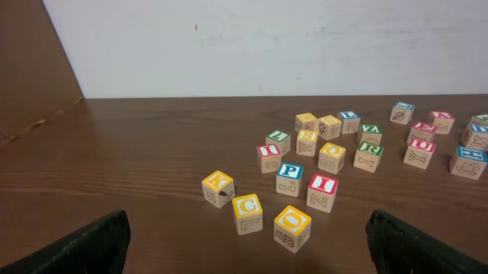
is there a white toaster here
No
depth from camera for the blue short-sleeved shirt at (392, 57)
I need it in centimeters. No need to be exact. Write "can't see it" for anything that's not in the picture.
can't see it
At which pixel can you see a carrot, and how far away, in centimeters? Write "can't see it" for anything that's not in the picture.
can't see it
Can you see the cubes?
Yes
